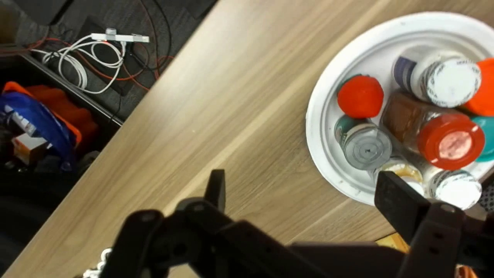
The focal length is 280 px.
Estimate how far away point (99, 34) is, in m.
1.383
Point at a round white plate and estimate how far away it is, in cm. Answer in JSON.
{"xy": [448, 30], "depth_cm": 27.2}
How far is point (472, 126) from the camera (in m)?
0.219
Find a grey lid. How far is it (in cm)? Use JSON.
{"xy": [367, 149], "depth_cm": 28.1}
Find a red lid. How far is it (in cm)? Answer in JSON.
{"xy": [452, 138], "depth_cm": 22.3}
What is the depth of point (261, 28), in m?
0.311
